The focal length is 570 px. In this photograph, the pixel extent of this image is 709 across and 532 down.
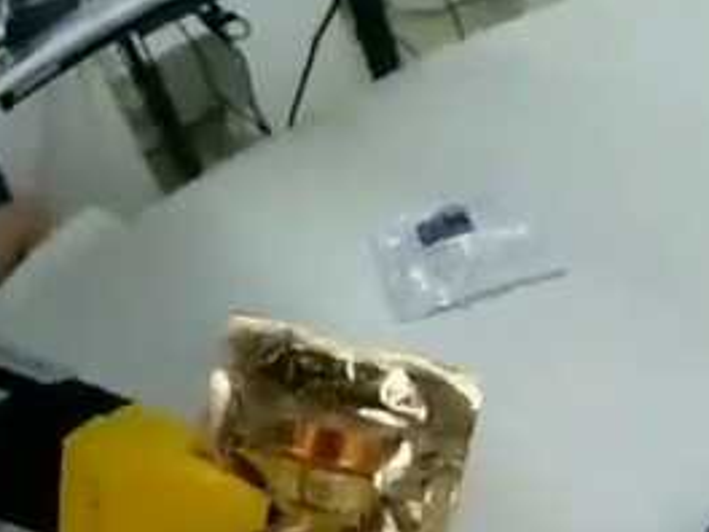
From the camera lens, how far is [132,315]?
25.6cm

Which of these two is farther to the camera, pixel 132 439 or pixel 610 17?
pixel 610 17

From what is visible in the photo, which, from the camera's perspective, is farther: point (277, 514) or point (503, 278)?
point (503, 278)

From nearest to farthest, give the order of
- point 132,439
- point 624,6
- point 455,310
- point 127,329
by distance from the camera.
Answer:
point 132,439, point 455,310, point 127,329, point 624,6

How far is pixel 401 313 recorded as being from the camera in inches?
7.92

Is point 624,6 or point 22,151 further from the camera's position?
point 22,151

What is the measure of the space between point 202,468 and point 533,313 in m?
0.117

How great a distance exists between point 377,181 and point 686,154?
152 millimetres

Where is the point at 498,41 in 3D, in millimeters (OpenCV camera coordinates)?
(110, -180, 417)

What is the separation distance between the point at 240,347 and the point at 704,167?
212 mm

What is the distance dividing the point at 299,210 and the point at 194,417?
0.412 feet

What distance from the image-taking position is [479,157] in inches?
10.79

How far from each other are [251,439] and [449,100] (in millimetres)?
271

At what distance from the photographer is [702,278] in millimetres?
170

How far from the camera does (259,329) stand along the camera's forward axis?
0.132 metres

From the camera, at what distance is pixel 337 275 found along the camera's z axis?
23.1cm

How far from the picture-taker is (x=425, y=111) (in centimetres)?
33.8

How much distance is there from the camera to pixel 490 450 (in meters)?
0.146

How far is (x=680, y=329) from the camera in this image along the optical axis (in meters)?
0.157

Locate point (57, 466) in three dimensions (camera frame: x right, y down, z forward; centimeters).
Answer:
(-6.4, 4.1, 10.5)

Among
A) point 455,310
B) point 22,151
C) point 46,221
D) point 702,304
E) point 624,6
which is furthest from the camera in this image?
point 22,151

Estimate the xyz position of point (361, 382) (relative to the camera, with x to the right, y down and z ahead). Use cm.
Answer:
(0.1, 2.7, 12.9)

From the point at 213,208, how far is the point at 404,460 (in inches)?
8.97
